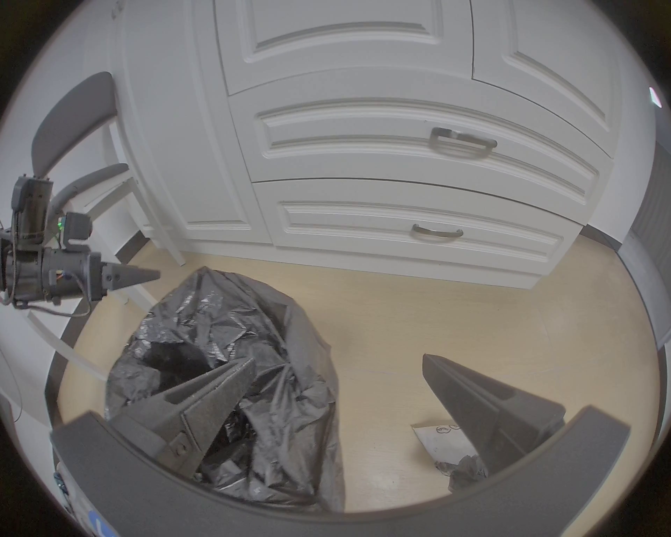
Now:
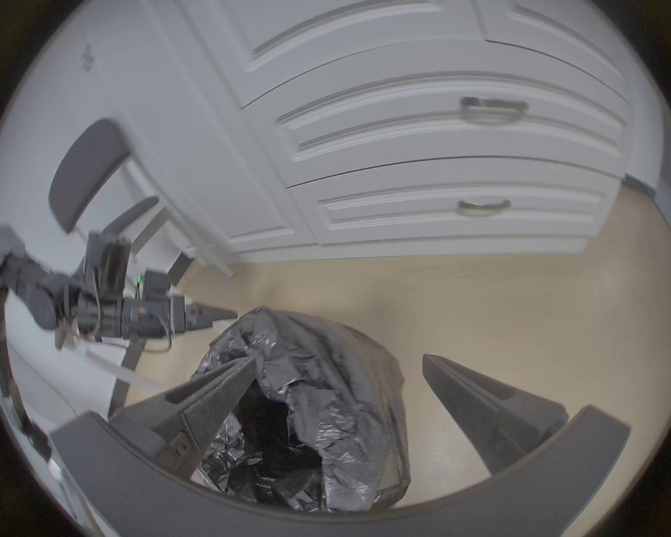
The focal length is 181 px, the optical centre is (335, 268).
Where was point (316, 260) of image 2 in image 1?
[269, 262]
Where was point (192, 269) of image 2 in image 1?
[146, 249]
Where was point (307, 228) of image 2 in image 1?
[265, 227]
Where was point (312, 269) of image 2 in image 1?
[263, 270]
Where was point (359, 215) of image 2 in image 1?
[317, 223]
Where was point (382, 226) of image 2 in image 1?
[337, 237]
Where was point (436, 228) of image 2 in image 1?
[389, 248]
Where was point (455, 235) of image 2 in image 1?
[406, 257]
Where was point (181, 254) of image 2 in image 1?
[139, 232]
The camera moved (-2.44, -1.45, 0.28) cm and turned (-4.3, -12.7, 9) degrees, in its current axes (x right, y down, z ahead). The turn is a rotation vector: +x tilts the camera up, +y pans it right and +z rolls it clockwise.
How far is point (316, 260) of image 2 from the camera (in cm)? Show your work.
In image 1: (269, 262)
Lens distortion: small
Without the rotation = (269, 262) rotated by (4.3, 12.7, -9) degrees = (310, 256)
Parallax in x = 310 - 316 = -6 px, too small to triangulate
Depth ~ 58.9 cm
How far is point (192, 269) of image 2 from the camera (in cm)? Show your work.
In image 1: (146, 249)
Lens distortion: too large to triangulate
Depth ~ 92.5 cm
